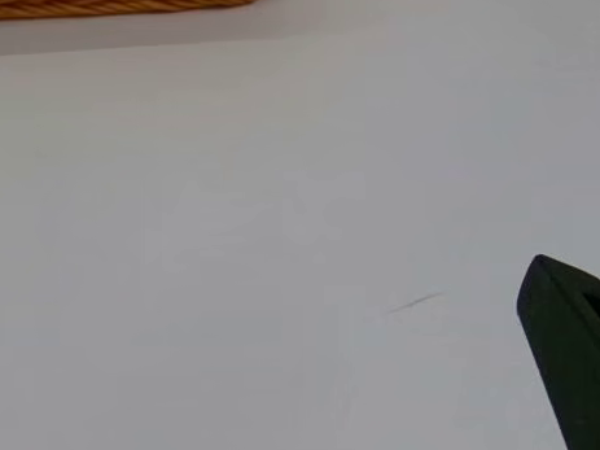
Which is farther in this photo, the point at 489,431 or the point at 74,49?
the point at 74,49

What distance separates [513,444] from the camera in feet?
0.78

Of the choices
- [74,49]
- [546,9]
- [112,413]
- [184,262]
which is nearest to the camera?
[112,413]

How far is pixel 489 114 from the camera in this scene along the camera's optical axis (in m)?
0.38

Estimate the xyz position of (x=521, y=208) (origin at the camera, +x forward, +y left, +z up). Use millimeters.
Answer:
(329, -77, 5)

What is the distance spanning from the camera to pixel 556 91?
40.2 cm

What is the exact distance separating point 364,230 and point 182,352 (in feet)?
0.29

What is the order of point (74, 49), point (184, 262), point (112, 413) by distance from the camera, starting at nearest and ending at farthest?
1. point (112, 413)
2. point (184, 262)
3. point (74, 49)

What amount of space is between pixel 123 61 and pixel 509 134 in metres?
0.18

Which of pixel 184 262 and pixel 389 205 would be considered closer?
pixel 184 262

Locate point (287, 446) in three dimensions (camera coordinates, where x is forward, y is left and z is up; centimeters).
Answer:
(23.0, 0.4, -6.1)

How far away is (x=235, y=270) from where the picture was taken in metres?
0.29

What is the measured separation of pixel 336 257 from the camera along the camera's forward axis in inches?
11.78

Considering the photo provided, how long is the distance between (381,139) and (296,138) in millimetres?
34

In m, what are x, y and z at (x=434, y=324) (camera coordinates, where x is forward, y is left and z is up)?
(0.274, -0.041, -0.032)

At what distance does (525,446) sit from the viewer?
23.7 centimetres

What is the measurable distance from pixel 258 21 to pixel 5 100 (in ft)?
0.47

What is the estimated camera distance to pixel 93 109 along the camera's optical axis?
375 mm

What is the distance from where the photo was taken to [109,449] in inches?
8.78

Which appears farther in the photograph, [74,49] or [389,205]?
[74,49]

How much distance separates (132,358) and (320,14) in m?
0.27

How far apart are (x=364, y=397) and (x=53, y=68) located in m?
0.24

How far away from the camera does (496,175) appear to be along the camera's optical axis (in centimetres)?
34.6
